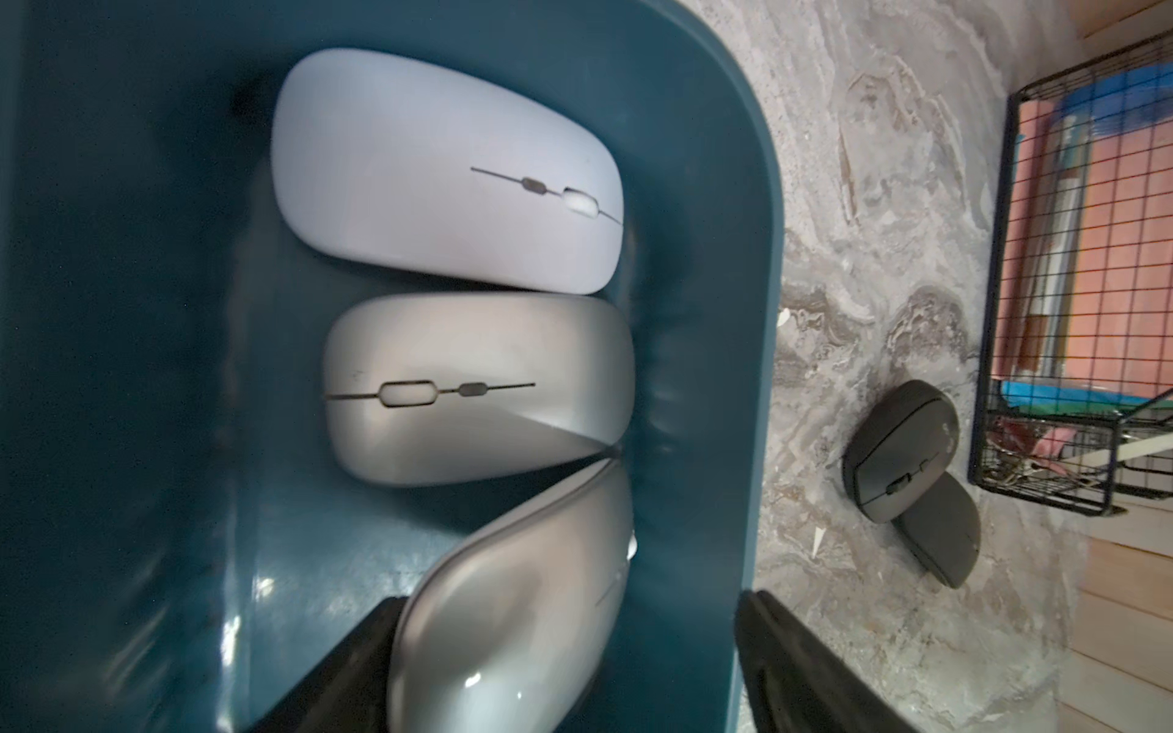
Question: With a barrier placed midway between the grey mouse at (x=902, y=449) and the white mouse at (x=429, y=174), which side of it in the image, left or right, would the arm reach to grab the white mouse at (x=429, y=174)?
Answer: left

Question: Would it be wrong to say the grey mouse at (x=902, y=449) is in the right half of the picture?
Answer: no

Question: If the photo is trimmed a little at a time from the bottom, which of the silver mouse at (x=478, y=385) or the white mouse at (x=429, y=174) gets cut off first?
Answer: the silver mouse

